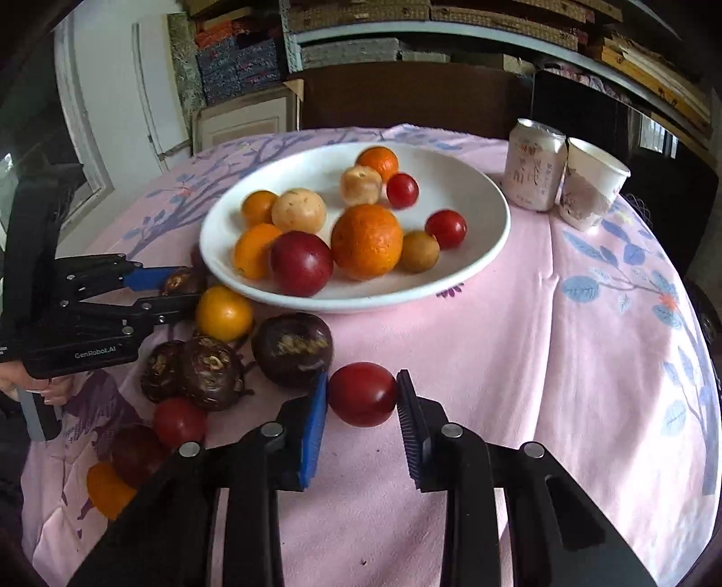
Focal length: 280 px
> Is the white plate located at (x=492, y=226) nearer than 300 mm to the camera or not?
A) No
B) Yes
B
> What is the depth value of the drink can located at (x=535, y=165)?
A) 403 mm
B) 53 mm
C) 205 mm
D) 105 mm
C
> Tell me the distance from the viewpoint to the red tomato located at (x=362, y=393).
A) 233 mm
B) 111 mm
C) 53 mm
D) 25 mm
B
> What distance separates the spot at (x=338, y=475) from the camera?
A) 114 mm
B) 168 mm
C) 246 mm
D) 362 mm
A
